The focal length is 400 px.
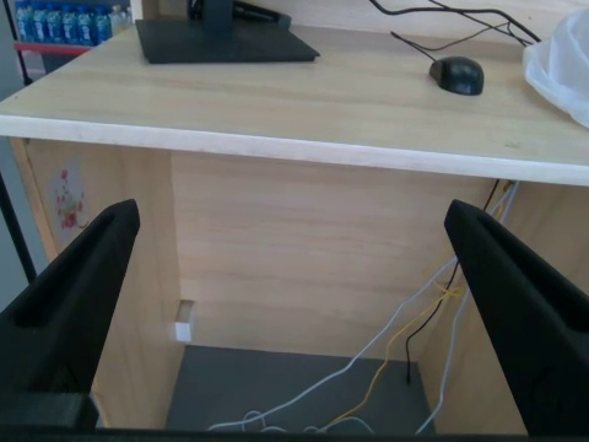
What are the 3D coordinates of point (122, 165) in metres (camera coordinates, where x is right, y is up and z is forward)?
(-0.256, 0.082, 0.593)

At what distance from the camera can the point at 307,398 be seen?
1.174m

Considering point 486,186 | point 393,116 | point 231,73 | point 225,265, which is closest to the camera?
point 393,116

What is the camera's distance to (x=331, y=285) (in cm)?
111.0

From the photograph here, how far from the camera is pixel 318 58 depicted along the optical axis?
0.572 meters

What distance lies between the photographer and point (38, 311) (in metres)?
0.083

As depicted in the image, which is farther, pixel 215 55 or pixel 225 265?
pixel 225 265

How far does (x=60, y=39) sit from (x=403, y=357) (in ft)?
5.754

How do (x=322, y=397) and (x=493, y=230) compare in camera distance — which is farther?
(x=322, y=397)

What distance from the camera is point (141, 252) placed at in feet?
2.406

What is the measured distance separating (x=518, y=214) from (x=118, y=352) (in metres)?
0.831

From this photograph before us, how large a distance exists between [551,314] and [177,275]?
1.036 m

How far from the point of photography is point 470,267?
0.125m

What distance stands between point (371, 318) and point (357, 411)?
26.8 centimetres

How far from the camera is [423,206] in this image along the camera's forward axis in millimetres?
962

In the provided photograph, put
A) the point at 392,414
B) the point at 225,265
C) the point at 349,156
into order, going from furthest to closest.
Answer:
the point at 392,414 > the point at 225,265 > the point at 349,156

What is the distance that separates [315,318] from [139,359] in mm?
549

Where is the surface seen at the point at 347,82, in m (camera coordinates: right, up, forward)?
(0.064, 0.162, 0.489)

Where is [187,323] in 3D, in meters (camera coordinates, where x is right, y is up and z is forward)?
(-0.294, -0.286, 1.099)

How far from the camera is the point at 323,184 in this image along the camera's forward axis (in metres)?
0.921

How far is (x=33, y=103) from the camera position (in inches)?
13.74

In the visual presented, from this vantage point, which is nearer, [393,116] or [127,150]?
[393,116]

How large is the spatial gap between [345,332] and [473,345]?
35.6 cm
